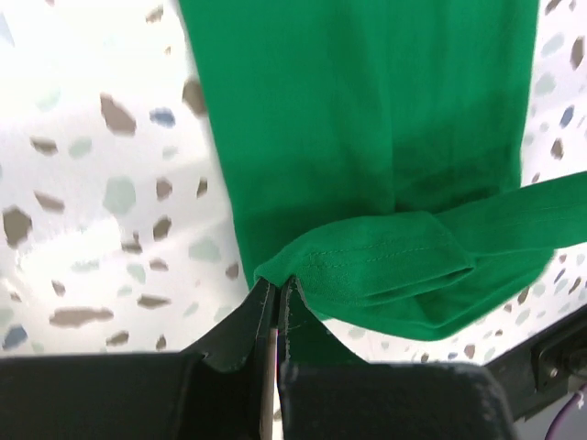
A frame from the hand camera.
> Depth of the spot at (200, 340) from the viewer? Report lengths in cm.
Approx. 8.3cm
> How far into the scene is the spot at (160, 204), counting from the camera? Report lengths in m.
Approx. 0.196m
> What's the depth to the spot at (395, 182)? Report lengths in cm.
Approx. 23.6cm
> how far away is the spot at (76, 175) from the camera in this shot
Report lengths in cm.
Approx. 17.7cm
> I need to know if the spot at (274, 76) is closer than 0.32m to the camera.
Yep
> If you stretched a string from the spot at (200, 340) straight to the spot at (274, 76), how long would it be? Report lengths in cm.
Approx. 15.0cm
